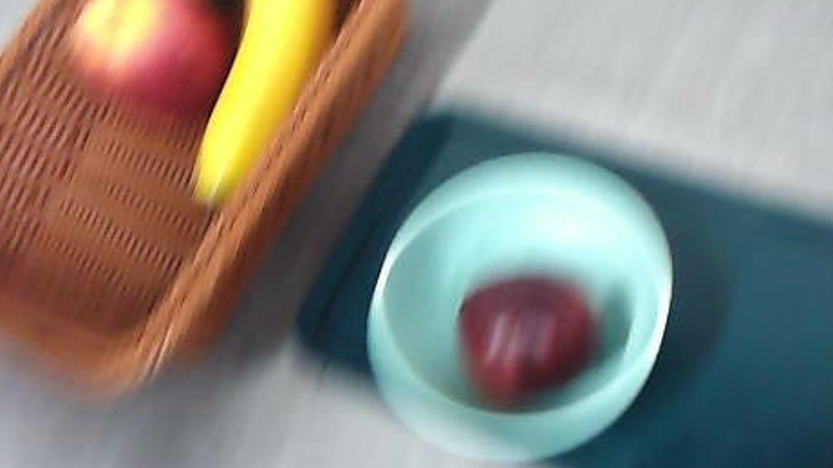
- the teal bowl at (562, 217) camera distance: 0.360 m.
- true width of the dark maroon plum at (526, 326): 0.054 m.
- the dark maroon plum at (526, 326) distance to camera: 0.314 m.
